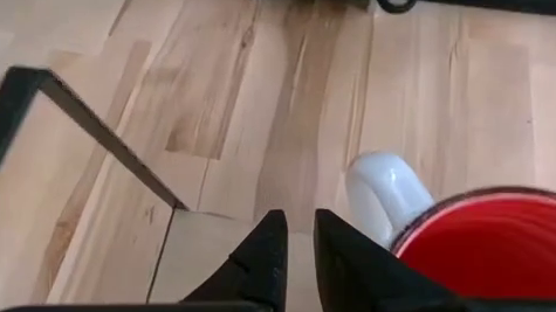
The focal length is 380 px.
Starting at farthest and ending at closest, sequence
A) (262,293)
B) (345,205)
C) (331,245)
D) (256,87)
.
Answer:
(256,87), (345,205), (331,245), (262,293)

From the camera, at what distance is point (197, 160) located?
0.926 ft

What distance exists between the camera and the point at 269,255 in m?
0.075

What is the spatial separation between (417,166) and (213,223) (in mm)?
152

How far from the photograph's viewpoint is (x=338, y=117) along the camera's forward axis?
0.293 metres

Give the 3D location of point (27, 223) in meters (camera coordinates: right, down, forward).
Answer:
(-0.181, 0.049, 0.266)

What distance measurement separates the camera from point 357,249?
8.0 cm

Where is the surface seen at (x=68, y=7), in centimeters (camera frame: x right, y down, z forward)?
(-19.5, -13.8, 34.7)

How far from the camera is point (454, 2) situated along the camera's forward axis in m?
0.331

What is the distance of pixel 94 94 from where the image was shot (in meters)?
0.309

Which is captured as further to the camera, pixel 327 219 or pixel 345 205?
pixel 345 205

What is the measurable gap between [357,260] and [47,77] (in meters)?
0.093

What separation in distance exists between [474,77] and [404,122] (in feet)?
0.231

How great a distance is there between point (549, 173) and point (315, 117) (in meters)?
0.168

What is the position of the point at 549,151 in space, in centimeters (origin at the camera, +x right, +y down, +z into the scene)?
(19.4, -0.3, 27.7)

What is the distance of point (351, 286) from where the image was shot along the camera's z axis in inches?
2.83

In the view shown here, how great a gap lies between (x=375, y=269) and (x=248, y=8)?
312 millimetres

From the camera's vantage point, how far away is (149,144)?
289 millimetres

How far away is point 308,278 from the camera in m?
0.203

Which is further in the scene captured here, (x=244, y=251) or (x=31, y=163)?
(x=31, y=163)

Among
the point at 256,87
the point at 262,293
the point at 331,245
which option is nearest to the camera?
the point at 262,293

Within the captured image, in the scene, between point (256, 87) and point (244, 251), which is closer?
point (244, 251)

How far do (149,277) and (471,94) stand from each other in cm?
27.2
